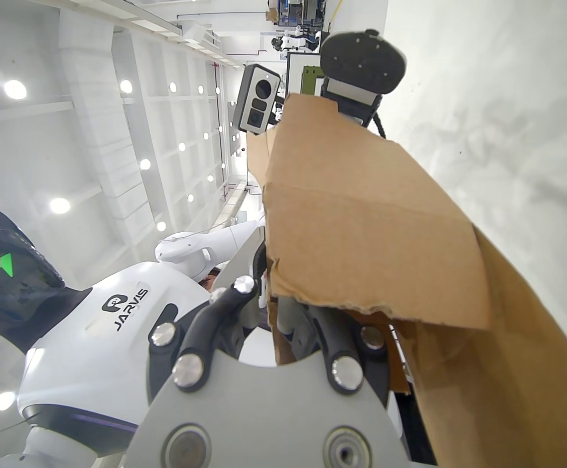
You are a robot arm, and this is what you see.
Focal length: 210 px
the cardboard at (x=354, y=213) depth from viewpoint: 71 mm
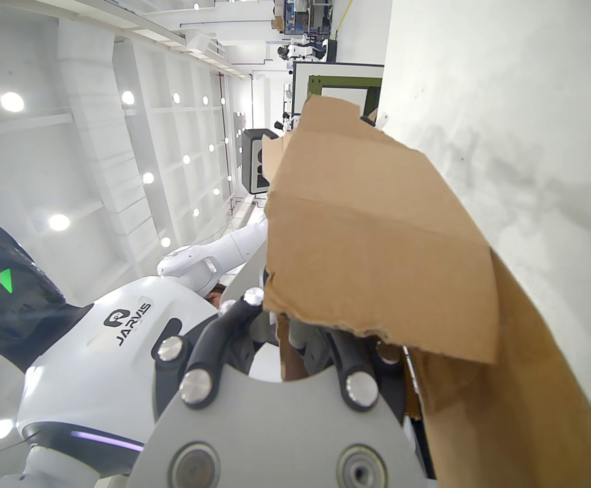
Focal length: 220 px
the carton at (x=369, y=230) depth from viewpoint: 77 mm
